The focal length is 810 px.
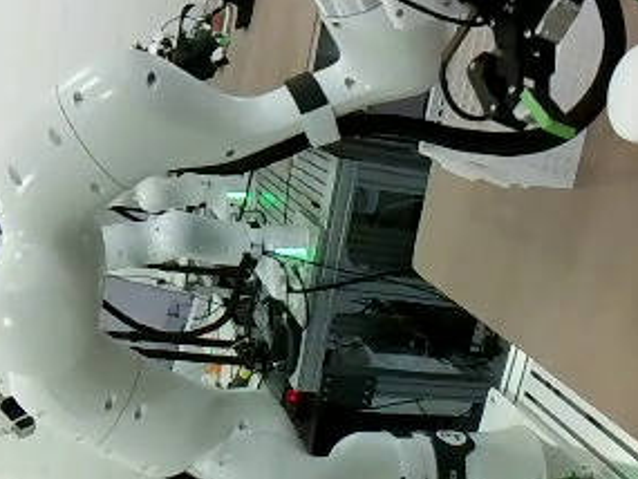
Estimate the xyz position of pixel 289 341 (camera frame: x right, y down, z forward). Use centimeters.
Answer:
(-7.4, 25.9, 205.1)

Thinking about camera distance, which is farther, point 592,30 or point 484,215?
point 484,215

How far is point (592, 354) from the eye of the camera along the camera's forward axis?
66.6 cm

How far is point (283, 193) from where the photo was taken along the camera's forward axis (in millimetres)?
2329

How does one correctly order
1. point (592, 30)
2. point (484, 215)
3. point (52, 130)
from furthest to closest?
point (484, 215)
point (592, 30)
point (52, 130)

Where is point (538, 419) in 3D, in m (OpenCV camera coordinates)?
(0.273, 0.219, 0.960)

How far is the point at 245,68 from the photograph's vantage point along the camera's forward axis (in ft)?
8.108

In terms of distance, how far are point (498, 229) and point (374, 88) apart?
0.259 meters

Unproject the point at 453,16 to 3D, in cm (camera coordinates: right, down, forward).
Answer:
(9.6, -16.1, 56.4)

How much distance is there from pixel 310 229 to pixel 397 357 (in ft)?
2.062

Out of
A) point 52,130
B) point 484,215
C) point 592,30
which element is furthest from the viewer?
point 484,215

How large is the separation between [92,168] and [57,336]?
0.144 m

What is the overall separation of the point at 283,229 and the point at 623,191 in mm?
1430

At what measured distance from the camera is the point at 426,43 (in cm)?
63.0

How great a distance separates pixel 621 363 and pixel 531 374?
13.73 inches

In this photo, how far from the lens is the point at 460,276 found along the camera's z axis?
924 mm

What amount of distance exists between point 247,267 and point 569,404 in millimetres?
1209

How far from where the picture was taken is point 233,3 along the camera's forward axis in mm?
2568

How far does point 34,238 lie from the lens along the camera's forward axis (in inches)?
25.05

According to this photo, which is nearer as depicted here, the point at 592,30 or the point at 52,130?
the point at 52,130

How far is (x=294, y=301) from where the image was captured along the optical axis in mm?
2027

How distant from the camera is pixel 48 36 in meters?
4.450
